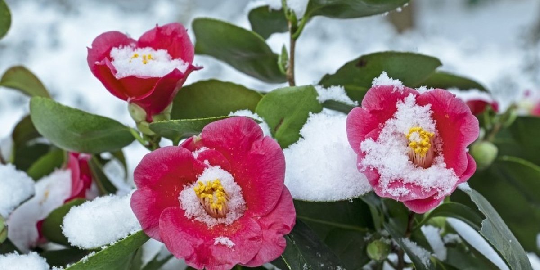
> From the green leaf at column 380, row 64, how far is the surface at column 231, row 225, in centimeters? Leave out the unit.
14.3
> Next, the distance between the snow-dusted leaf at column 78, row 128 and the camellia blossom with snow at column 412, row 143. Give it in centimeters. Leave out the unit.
18.3
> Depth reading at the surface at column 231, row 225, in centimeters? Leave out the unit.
41.6
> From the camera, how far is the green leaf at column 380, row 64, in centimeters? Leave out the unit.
50.1
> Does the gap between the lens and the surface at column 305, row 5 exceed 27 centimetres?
Yes.
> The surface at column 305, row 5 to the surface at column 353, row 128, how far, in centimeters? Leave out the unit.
12.9
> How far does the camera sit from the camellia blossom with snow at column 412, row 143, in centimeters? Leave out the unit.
41.5
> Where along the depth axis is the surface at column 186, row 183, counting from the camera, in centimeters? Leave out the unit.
42.4
